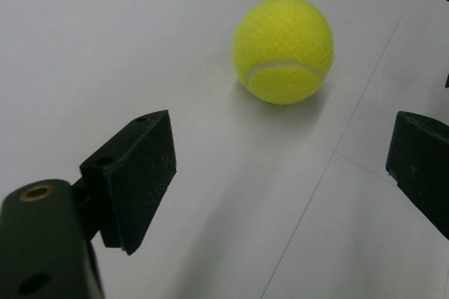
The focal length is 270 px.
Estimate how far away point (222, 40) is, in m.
0.225
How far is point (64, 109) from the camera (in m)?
0.177
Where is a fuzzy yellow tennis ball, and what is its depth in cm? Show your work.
Position in the image: (283, 45)
Edge pixels: (232, 52), (332, 52)
Apparent span = 332 − 232 = 100 px
Physical span ≈ 6.1 cm
Distance = focal length × physical span ÷ apparent span = 270 × 6.1 ÷ 100 = 16.5 cm
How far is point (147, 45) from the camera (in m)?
0.212
